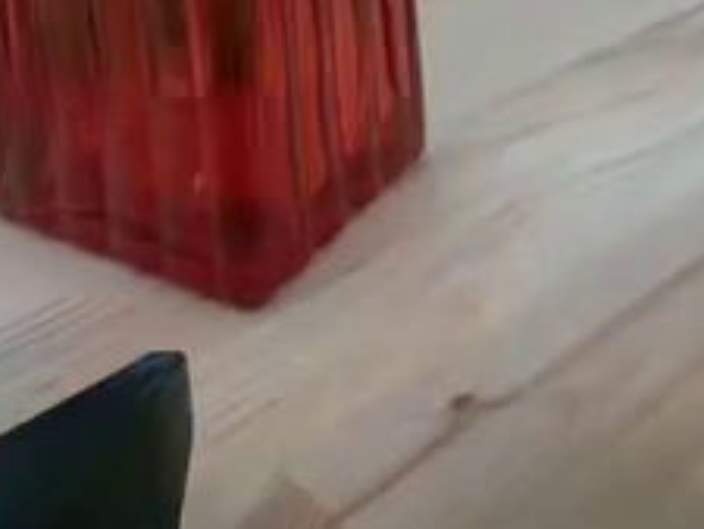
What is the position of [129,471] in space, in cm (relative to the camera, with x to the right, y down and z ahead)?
(-1.9, 1.7, 8.8)

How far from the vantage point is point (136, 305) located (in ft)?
0.459

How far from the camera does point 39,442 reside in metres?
0.083

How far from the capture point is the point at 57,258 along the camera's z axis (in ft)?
0.486

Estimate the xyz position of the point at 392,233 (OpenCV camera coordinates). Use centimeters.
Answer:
(0.6, -0.5, 15.1)

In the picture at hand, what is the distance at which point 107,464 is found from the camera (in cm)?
8.3

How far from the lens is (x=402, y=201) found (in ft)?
0.515

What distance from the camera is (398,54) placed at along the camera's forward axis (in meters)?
0.152

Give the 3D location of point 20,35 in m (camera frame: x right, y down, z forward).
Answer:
(-0.045, -0.031, 0.137)

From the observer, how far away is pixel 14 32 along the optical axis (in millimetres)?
137

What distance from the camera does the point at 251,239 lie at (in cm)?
13.7

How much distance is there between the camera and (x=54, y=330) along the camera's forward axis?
0.135m
